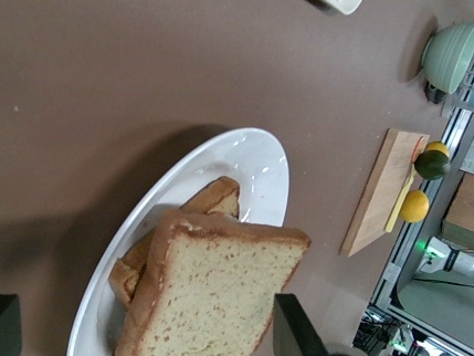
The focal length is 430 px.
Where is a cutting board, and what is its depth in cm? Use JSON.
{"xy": [400, 146], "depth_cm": 74.3}
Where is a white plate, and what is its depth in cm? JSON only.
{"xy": [249, 155], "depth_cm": 30.0}
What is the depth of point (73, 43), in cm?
19.2
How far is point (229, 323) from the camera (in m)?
0.279
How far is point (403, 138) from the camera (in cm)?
74.5
